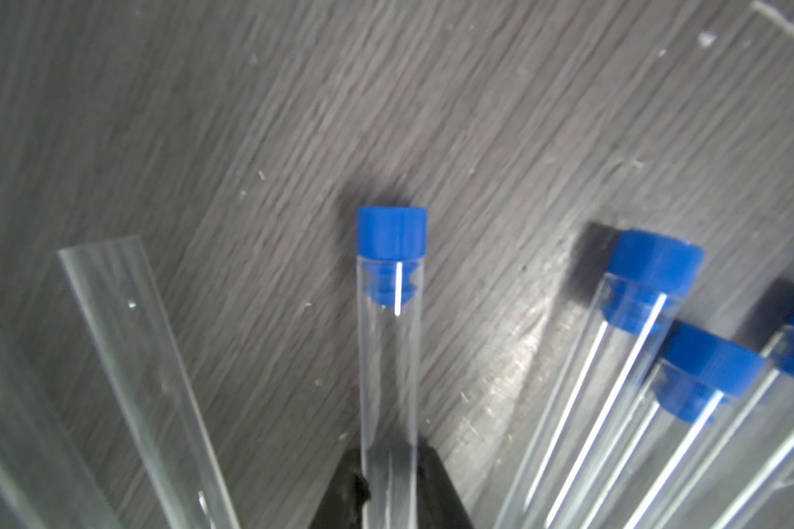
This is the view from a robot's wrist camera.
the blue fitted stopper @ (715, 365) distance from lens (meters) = 0.075
